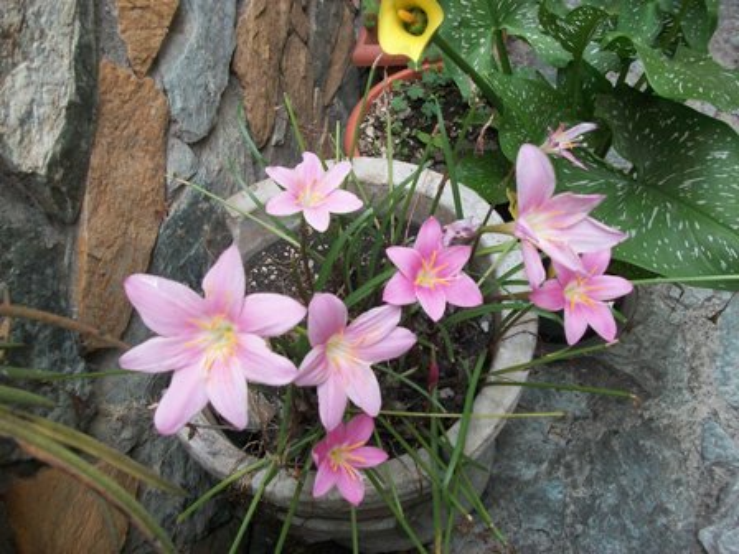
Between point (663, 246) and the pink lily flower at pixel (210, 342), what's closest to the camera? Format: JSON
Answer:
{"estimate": "pink lily flower at pixel (210, 342)"}
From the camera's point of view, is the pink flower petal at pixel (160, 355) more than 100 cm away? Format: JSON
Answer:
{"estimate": false}
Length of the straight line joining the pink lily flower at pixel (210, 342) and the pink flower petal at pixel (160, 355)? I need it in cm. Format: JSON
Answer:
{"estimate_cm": 2.5}
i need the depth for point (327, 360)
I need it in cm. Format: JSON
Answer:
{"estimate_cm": 56.5}
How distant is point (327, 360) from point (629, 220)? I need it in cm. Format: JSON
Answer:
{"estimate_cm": 32.1}
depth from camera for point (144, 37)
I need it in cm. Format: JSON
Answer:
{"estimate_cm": 75.1}
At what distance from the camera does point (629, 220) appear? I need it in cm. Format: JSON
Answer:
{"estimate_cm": 80.0}
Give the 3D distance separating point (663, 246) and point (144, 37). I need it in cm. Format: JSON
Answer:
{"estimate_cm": 37.8}
